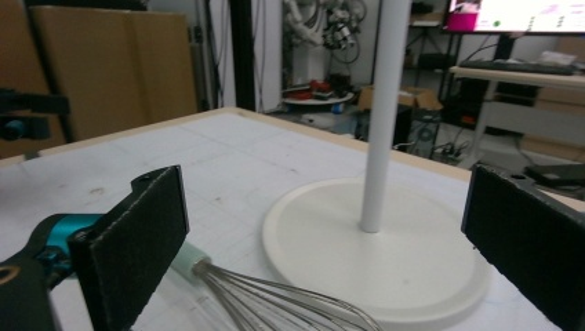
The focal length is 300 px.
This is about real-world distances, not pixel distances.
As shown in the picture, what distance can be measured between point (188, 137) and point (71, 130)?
1.568 meters

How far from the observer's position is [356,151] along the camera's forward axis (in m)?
0.500

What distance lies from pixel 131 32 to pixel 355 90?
229.5 cm

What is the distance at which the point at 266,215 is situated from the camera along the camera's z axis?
309 mm

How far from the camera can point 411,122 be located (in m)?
1.731

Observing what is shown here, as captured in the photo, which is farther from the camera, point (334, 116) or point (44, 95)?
point (334, 116)

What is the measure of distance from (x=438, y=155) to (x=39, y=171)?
2110mm

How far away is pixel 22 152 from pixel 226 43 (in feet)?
3.979

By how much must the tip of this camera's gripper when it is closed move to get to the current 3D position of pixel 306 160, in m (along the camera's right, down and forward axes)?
(0.014, -0.013, 0.352)

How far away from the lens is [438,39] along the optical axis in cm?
289.0

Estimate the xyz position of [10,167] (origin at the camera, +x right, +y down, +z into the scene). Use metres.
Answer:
(-0.414, 0.004, 0.437)

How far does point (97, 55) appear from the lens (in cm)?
162.7

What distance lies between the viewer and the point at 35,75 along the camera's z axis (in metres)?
1.523

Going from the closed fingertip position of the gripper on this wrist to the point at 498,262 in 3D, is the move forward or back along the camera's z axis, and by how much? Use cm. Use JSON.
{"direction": "back", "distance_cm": 3.3}

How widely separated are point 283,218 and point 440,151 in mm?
2059

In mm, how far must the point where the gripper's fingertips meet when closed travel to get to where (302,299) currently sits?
147

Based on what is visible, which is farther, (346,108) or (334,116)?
(346,108)

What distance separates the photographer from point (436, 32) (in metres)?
2.873

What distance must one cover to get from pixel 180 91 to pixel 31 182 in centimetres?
177.7

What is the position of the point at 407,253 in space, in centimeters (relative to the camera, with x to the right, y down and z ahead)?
(10.0, 7.7, 26.0)

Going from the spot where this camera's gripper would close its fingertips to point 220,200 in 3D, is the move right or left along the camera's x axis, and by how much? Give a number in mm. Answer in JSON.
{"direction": "left", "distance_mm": 95}

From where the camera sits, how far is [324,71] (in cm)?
343.9

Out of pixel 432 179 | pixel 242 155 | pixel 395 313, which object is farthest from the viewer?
pixel 242 155

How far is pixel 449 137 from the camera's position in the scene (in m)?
2.386

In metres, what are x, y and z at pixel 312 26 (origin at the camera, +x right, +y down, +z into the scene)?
(0.192, -1.330, 2.877)

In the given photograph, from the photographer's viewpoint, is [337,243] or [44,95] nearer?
[337,243]

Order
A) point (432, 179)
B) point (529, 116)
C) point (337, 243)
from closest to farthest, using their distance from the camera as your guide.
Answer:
point (337, 243) < point (432, 179) < point (529, 116)
